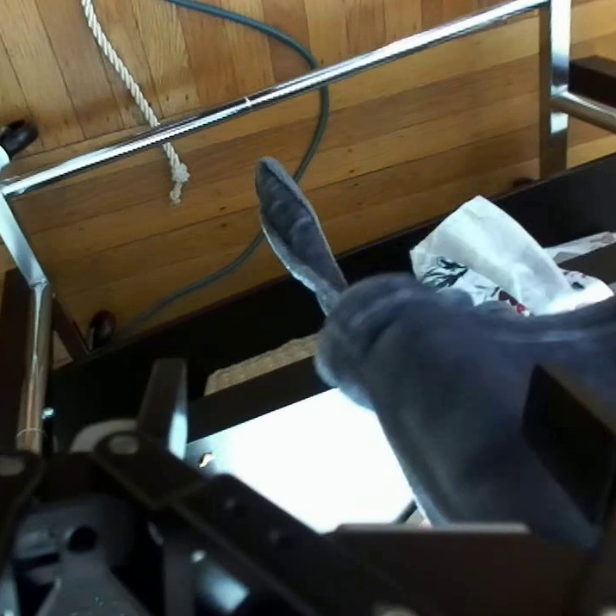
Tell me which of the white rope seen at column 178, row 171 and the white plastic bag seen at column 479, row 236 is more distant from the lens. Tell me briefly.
The more distant is the white rope.
